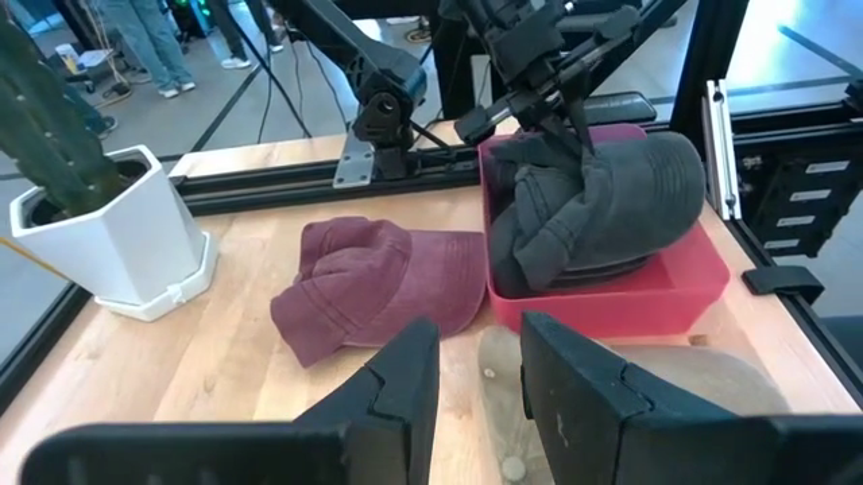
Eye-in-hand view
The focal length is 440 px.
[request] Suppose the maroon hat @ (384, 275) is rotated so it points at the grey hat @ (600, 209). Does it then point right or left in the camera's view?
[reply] right
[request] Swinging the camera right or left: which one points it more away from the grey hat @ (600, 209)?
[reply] left
